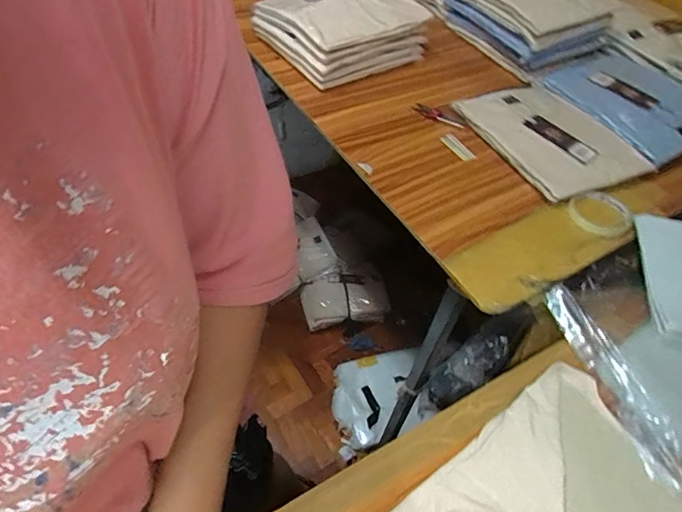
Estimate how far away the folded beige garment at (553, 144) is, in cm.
75.3
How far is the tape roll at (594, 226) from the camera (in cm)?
65.3
